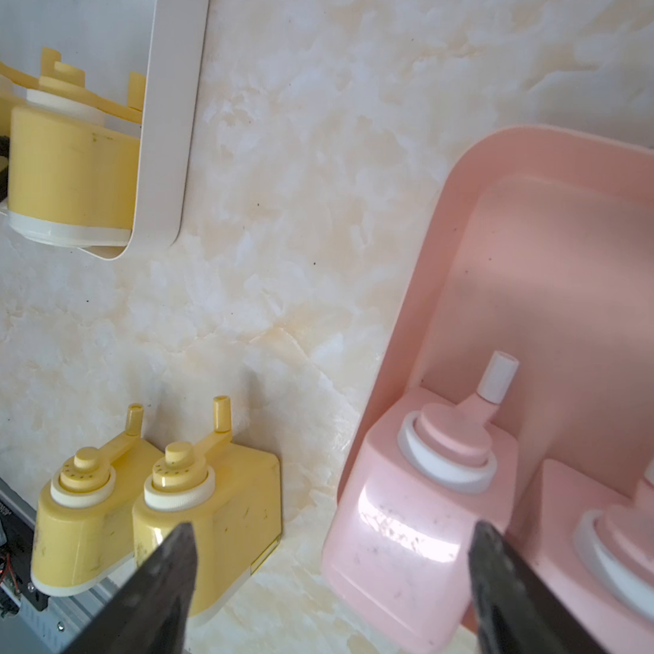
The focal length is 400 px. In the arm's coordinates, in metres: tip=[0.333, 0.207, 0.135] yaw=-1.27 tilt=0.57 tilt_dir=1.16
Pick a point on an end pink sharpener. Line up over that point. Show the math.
End pink sharpener: pixel (417, 507)
Going straight down, the gripper lands at: (392, 472)
Error right in the picture ≈ 0.008 m
Error up in the picture ≈ -0.010 m
Picture right, in the arm's axes = (cos(yaw), sin(yaw)) = (cos(-1.27), sin(-1.27)) = (0.296, -0.955)
Picture up, in the arm's axes = (-sin(yaw), cos(yaw)) = (0.955, 0.296)
Move = error right × picture right + error up × picture up = 0.008 × (0.296, -0.955) + (-0.010) × (0.955, 0.296) = (-0.007, -0.011) m
Target = tip + move = (0.333, 0.207) + (-0.007, -0.011) = (0.326, 0.196) m
Distance to move = √((-0.007)² + (-0.011)²) = 0.013 m
Lined up to begin with (within 0.02 m)? 0.013 < 0.02, so yes
